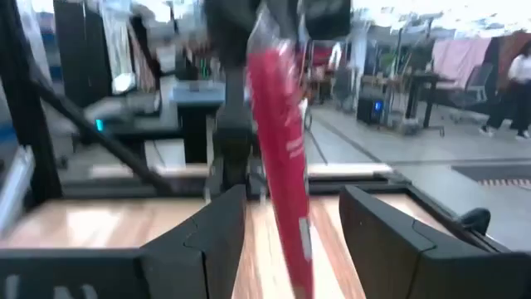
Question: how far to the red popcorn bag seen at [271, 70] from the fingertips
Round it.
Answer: Approximately 0.07 meters

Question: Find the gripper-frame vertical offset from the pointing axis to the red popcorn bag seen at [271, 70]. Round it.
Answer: Up by 0.05 meters

